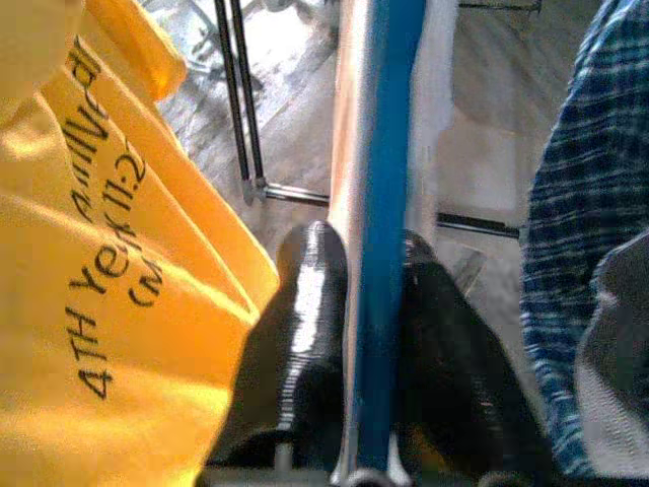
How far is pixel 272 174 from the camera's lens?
0.947m

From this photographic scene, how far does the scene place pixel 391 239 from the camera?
0.071 m

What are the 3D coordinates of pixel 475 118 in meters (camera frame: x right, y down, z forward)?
(0.339, -0.277, 0.930)

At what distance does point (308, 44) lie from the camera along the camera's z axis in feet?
3.532

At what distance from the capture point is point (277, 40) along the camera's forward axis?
1.071 m

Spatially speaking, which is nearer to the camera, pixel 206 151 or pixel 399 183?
pixel 399 183

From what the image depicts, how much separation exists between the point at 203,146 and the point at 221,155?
58 mm

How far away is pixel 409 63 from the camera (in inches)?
3.02

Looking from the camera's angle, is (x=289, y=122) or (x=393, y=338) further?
(x=289, y=122)

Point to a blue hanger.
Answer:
[384, 193]

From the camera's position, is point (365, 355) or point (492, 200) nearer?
point (365, 355)

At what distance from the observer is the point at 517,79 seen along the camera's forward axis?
950 mm

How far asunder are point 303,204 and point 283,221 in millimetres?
59

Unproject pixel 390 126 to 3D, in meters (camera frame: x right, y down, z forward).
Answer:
(0.012, -0.021, 0.076)

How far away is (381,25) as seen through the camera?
0.078 m

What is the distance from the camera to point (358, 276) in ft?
0.231

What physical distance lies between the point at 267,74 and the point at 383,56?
3.490ft

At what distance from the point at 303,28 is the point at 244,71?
1.538 ft
